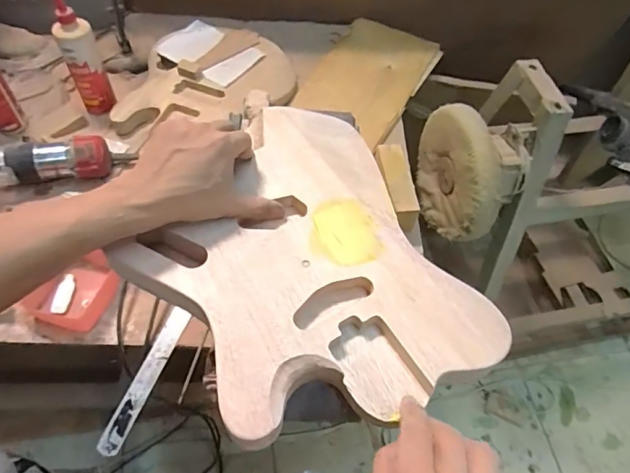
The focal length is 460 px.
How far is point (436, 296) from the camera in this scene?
1.409ft

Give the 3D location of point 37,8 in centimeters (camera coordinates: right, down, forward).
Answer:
(-62.3, -51.0, 102.8)

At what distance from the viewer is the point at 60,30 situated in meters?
0.82

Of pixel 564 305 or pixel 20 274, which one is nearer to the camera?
pixel 20 274

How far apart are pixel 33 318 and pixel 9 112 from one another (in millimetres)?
422

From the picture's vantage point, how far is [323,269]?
43.7 cm

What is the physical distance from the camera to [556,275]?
1.42 metres

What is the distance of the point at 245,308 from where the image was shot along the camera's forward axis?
40.7cm

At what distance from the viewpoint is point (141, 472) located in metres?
1.22

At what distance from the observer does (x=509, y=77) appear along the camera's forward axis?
93.9 centimetres

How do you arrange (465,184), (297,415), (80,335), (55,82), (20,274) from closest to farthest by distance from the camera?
(20,274) < (297,415) < (80,335) < (465,184) < (55,82)

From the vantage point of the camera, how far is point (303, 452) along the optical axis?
125.9 cm

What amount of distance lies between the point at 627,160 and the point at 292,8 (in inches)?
36.24

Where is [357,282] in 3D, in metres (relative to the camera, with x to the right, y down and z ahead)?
(0.040, 0.044, 0.435)

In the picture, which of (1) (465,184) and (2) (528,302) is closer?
(1) (465,184)

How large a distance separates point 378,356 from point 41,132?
2.723ft

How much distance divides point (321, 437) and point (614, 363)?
0.94 m

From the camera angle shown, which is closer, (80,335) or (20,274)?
(20,274)

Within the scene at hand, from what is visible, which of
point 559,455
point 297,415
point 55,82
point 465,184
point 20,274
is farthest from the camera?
point 559,455

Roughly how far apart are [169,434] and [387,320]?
108.8 cm

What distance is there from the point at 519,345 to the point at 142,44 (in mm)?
1310

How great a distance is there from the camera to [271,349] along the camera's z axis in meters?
0.39

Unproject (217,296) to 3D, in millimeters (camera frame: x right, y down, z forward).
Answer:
(-87, 54, 408)
